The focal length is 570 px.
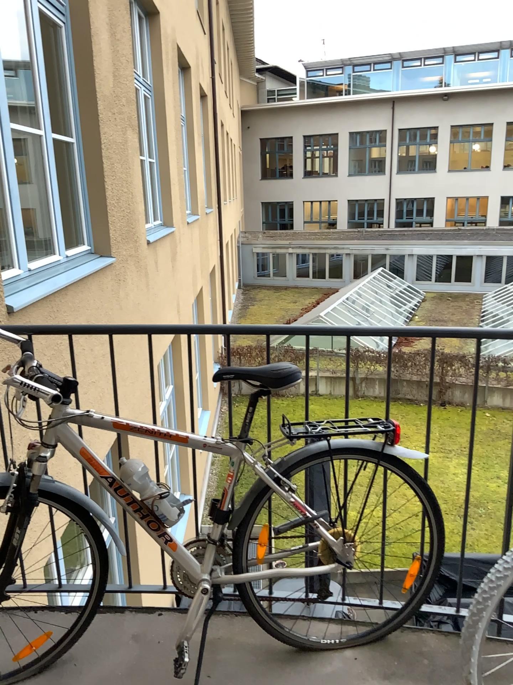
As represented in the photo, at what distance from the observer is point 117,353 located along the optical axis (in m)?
4.24

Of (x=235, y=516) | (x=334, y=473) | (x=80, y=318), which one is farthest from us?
(x=80, y=318)

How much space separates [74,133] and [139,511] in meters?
3.03

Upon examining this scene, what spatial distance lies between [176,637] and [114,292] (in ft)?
9.12

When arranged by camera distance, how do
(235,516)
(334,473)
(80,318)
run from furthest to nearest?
(80,318) → (334,473) → (235,516)

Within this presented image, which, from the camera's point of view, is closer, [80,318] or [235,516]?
[235,516]

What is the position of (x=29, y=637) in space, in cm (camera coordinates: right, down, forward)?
(-72, 96, 181)

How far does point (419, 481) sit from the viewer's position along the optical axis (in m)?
1.80

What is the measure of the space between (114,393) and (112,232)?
1.24 m

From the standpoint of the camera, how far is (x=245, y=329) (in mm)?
1709

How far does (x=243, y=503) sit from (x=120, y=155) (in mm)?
3315

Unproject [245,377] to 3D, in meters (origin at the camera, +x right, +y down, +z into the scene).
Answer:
(-0.03, 0.13, 1.68)

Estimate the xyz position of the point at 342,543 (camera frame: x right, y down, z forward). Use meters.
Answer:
(0.27, 0.64, 1.76)

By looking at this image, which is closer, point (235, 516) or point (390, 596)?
point (235, 516)

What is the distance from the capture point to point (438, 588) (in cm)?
189

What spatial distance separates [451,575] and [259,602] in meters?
0.64

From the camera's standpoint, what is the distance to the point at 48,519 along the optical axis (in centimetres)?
279

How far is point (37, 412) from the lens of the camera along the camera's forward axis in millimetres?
2230

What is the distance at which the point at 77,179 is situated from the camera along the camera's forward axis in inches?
153

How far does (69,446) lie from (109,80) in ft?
10.6

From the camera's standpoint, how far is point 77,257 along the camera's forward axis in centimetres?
368

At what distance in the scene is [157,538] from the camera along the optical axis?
5.61ft
